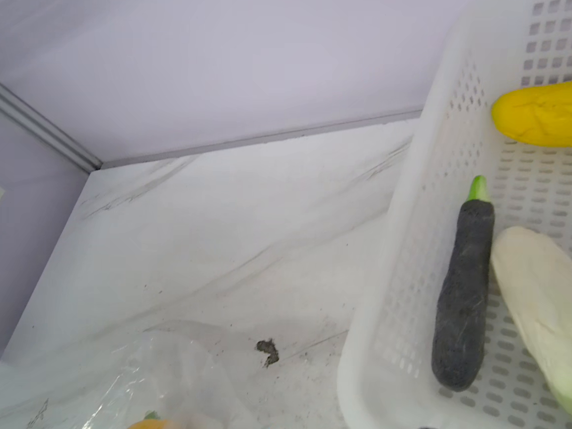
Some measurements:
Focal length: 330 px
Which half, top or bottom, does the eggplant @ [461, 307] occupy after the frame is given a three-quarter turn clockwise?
top

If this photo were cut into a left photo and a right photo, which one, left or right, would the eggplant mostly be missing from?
left

